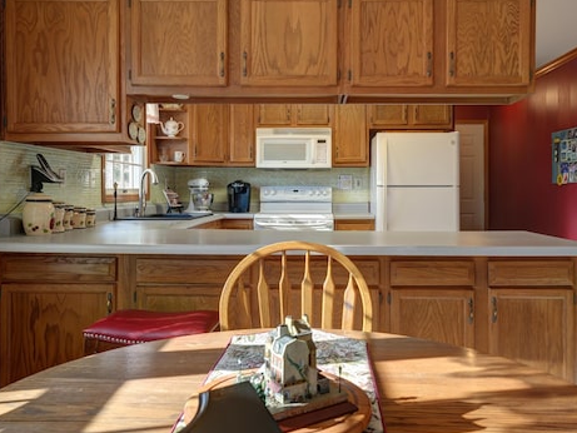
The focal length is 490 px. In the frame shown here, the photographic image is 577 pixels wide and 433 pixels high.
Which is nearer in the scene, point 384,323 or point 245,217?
point 384,323

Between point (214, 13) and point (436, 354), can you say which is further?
point (214, 13)

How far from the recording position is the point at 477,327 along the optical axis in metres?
2.23

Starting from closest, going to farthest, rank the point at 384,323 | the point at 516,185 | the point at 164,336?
the point at 164,336 → the point at 384,323 → the point at 516,185

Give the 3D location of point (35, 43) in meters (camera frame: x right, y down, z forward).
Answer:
(-1.31, -0.90, 2.55)

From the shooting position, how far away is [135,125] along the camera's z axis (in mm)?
2733

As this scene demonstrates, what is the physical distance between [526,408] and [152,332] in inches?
50.5

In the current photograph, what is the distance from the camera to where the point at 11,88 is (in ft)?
8.36

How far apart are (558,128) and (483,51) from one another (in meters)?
2.95

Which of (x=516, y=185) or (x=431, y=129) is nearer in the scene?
(x=431, y=129)

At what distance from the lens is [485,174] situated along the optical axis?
6.41 m

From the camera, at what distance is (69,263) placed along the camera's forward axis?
2.36 m

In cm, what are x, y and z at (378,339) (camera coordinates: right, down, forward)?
(22, 30, 120)

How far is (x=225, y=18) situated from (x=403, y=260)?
59.8 inches

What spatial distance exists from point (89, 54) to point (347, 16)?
1.35 metres

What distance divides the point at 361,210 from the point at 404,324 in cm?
293

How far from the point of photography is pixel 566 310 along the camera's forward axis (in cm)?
218

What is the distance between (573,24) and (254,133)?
2.91 meters

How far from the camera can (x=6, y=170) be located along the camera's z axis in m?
2.60

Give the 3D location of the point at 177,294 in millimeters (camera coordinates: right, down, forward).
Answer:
(-520, 365, 2321)

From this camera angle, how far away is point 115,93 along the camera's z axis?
2554mm

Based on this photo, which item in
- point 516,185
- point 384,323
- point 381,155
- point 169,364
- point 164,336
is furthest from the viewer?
point 516,185

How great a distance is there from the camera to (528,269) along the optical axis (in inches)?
86.1
